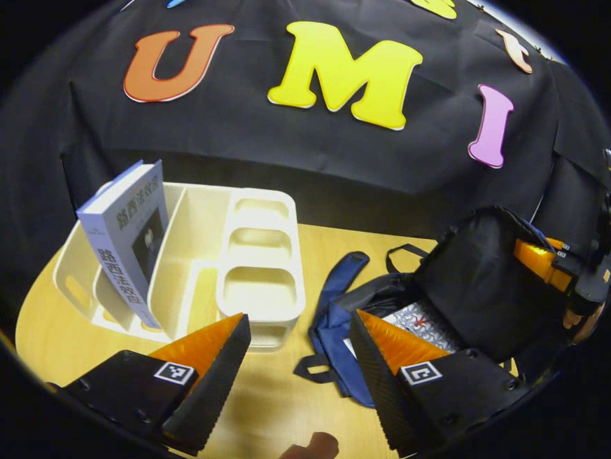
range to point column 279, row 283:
10.0 in
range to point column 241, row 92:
16.4 in
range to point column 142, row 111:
15.1 in
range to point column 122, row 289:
7.7 in
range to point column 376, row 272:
20.5 in
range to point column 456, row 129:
17.2 in
